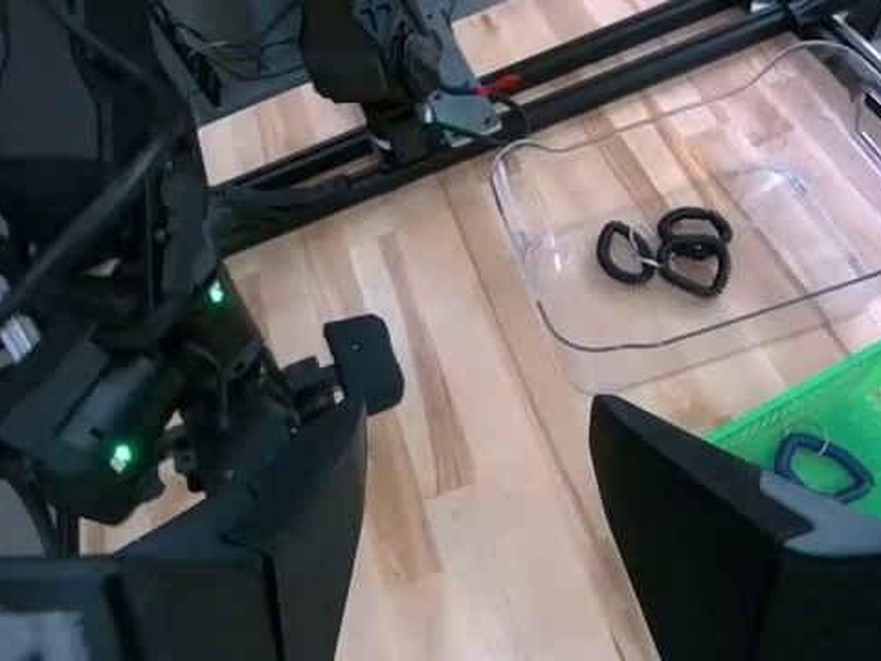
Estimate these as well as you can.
Operator: Which side of the dark keychain do I nudge, right or left, so it ends up farther from the middle of the image?
Robot: left
Operator: Suppose a robot drags the dark keychain a little to the left. Relative to the image, is that toward the centre or away from the centre?
Robot: toward the centre
